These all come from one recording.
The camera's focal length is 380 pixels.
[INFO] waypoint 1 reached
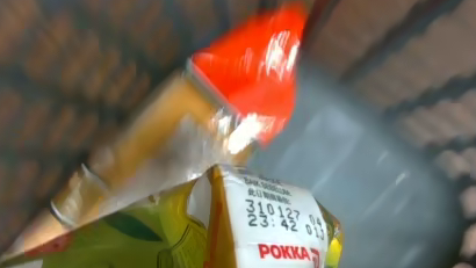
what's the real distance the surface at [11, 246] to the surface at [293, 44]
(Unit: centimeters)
20.0 cm
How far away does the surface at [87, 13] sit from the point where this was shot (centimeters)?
15.5 cm
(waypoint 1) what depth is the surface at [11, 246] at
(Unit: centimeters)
22.1 cm
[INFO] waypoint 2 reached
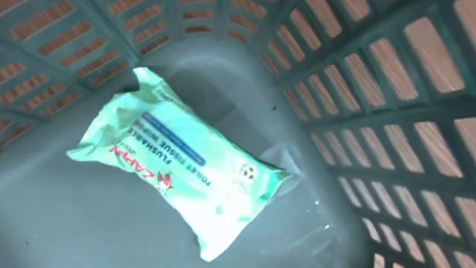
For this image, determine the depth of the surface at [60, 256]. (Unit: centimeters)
26.5 cm
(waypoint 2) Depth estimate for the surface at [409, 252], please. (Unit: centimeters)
22.3 cm
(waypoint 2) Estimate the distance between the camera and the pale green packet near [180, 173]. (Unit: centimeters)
23.5 cm
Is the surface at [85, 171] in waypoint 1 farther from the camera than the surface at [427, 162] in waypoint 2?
Yes
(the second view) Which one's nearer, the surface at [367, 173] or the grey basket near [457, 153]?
The grey basket near [457, 153]
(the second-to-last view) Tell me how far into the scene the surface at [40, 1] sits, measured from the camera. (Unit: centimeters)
13.2 cm
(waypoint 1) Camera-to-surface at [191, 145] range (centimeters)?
21.5 cm
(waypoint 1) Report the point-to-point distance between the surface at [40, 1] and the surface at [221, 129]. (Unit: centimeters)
10.9 cm
